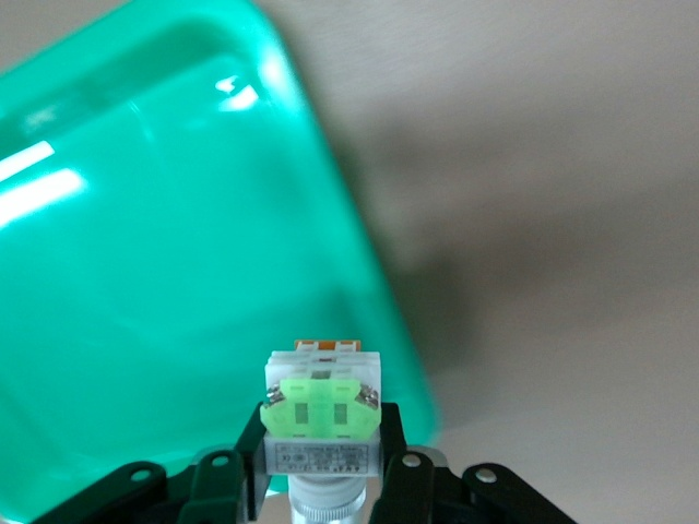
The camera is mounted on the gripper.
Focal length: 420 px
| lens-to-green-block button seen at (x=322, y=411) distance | 12.7 centimetres |
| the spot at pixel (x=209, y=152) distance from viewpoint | 21.3 centimetres |
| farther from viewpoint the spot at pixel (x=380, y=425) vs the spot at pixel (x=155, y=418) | the spot at pixel (x=155, y=418) |
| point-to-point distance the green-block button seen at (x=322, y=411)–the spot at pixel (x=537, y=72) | 16.7 centimetres |
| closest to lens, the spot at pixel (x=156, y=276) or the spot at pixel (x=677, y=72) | the spot at pixel (x=677, y=72) |
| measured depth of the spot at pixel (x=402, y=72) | 19.0 centimetres |
